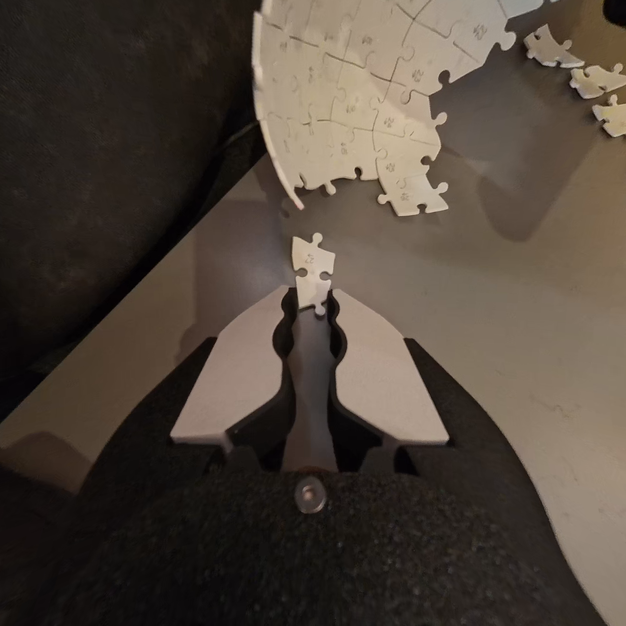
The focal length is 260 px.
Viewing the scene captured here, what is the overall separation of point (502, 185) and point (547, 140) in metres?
0.051

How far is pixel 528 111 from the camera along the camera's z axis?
0.591ft

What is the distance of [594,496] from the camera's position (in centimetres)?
14.0

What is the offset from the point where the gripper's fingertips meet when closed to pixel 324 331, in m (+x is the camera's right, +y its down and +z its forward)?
(0.007, 0.020, 0.002)

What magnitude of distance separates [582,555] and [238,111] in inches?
11.87

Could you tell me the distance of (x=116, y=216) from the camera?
119 millimetres

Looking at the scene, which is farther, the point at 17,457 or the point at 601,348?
the point at 601,348

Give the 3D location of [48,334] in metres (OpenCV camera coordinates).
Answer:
(-0.121, 0.010, 0.120)

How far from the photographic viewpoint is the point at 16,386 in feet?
0.400

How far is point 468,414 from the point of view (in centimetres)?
6.9

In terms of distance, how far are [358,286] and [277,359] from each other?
8.2 centimetres

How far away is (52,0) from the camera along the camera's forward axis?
2.96 inches

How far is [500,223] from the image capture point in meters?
0.164

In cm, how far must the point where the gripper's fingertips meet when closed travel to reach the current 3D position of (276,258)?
2.9

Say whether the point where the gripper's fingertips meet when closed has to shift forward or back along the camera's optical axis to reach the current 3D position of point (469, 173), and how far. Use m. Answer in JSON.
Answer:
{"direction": "forward", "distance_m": 0.025}

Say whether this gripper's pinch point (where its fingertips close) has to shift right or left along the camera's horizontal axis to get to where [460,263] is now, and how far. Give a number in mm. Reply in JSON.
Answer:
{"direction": "right", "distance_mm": 89}

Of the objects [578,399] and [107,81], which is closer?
[107,81]

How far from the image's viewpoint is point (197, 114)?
0.424ft

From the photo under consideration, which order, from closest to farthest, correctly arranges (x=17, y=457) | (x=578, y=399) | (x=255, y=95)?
(x=255, y=95)
(x=17, y=457)
(x=578, y=399)

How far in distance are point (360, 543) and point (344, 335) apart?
0.193ft

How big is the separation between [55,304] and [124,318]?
0.027 metres

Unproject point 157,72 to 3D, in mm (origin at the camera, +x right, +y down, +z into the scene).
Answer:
(-64, -100, 109)

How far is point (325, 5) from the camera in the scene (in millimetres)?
96

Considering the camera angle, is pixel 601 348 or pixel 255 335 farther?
pixel 601 348

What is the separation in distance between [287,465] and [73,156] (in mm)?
158

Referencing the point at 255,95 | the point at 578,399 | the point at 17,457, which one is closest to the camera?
the point at 255,95

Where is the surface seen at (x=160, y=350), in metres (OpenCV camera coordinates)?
(-0.079, 0.020, 0.136)
